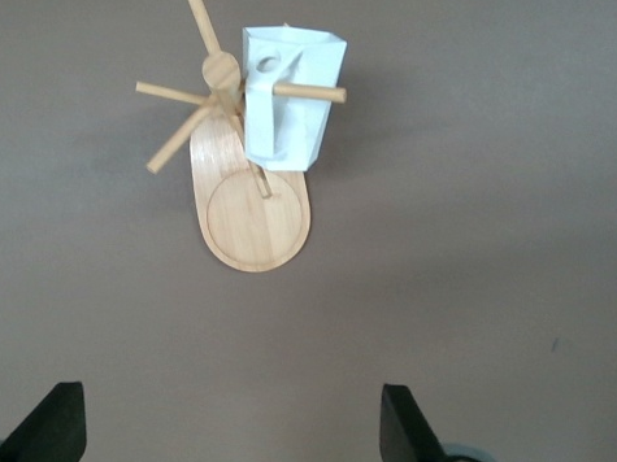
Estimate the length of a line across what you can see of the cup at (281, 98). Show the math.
Real span ≈ 6.1 cm
Endpoints: (246, 98), (330, 98)
Span in the image = 330 − 246 = 84 px
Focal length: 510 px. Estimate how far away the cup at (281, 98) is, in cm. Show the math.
Distance = focal length × real span / span in the image = 510 × 6.1 / 84 = 37.0 cm
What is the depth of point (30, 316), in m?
0.640
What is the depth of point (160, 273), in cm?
63.8
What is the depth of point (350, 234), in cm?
63.6
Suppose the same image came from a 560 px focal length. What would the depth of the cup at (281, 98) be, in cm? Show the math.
Distance = focal length × real span / span in the image = 560 × 6.1 / 84 = 40.7 cm
